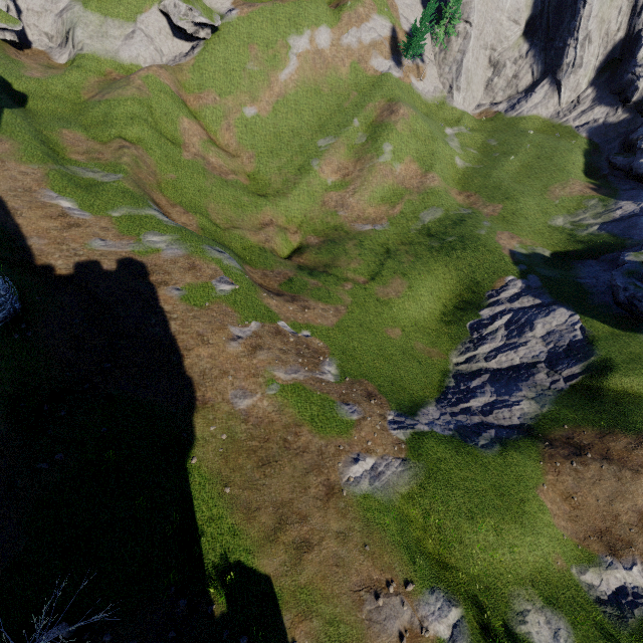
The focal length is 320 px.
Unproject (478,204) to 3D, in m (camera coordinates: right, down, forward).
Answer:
(22.82, -16.99, 46.66)

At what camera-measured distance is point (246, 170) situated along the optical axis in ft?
145

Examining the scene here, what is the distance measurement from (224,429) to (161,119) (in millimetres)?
39019

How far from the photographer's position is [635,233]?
129ft

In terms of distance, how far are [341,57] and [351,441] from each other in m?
58.8

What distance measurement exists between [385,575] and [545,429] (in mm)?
16499

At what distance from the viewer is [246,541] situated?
46.5 ft

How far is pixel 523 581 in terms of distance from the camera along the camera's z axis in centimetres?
1630

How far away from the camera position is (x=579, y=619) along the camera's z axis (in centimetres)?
1537

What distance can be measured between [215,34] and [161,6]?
6.89 meters

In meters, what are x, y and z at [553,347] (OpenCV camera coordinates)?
(20.83, 2.30, 28.92)

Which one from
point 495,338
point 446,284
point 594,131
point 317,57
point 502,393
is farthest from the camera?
point 594,131

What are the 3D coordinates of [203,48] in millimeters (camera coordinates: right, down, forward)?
(-16271, -37596, 44312)

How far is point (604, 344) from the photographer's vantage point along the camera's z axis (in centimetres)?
2717

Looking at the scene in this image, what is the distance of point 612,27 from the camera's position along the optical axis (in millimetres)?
51719

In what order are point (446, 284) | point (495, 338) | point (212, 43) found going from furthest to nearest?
point (212, 43)
point (446, 284)
point (495, 338)

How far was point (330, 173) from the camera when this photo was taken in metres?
46.0

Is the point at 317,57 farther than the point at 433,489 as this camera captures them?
Yes

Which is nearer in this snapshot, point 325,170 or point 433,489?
point 433,489

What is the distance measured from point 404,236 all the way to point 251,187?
70.2 ft

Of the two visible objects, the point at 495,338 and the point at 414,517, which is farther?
the point at 495,338

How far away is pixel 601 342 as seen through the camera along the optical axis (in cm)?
2738

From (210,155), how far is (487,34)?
177 ft
